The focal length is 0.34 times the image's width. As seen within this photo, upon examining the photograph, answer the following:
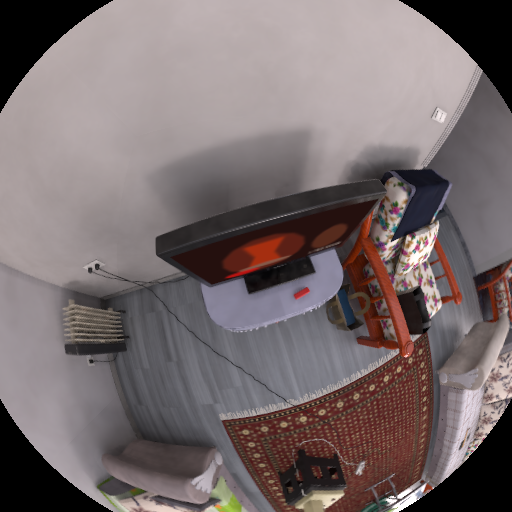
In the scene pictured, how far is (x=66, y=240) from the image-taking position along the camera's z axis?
0.51 metres

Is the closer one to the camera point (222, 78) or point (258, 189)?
point (222, 78)

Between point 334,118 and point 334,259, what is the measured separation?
587 millimetres

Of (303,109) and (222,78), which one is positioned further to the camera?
(303,109)

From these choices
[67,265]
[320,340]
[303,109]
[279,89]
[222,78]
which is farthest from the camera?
[320,340]

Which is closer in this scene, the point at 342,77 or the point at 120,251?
the point at 342,77

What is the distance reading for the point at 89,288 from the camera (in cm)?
102.4

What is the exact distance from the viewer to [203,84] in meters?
0.28

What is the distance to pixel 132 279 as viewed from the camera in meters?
1.16

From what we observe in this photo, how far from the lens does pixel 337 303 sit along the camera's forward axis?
99.7 centimetres

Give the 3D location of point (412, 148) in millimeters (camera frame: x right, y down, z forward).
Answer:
(916, -629, 601)

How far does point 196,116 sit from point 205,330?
1.29 meters

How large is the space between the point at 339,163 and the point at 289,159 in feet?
0.90

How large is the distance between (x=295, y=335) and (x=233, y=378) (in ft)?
1.85

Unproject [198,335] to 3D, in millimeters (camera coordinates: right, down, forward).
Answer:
(-437, 605, 1202)

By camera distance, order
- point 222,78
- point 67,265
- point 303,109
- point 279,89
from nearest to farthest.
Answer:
point 222,78 < point 279,89 < point 303,109 < point 67,265

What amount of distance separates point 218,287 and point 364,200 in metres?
0.63

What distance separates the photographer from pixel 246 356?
113.2 centimetres

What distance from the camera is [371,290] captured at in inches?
35.96

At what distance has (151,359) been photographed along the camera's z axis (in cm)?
113.4

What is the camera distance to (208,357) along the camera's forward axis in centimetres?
114.0

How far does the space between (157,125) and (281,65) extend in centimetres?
36.8

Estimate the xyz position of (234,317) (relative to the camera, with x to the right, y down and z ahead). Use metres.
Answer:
(-0.088, 0.251, 0.688)
